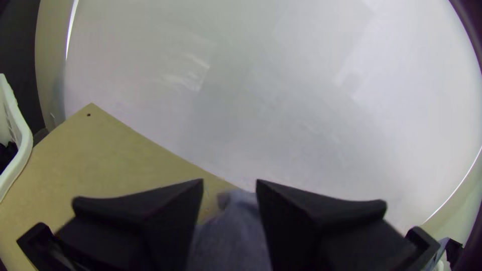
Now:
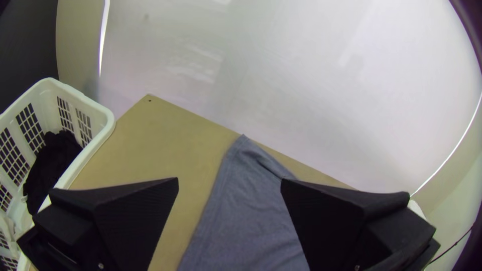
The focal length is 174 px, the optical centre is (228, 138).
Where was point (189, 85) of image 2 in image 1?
[158, 92]
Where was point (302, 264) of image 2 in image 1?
out of view
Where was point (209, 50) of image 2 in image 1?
[189, 36]
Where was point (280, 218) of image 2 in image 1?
out of view
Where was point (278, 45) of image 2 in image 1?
[304, 33]
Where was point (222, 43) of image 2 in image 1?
[211, 24]
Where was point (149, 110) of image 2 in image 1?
[82, 131]
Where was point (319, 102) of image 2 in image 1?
[353, 130]
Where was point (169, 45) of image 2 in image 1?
[133, 30]
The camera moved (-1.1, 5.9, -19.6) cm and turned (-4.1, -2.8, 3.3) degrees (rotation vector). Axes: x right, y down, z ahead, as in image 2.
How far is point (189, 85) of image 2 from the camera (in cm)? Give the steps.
Same point in image 1: (158, 92)
Lens distortion: too large to triangulate
Depth ≈ 52.7 cm
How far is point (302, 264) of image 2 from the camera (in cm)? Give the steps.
Same point in image 1: out of view, so can't triangulate
Depth ≈ 25.0 cm
